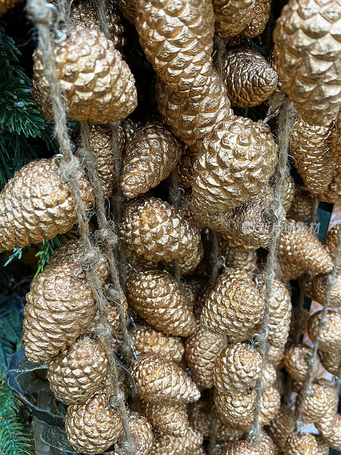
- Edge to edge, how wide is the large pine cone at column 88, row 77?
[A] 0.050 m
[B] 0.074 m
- B
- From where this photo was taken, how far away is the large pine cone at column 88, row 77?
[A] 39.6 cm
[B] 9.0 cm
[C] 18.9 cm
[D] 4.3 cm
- A
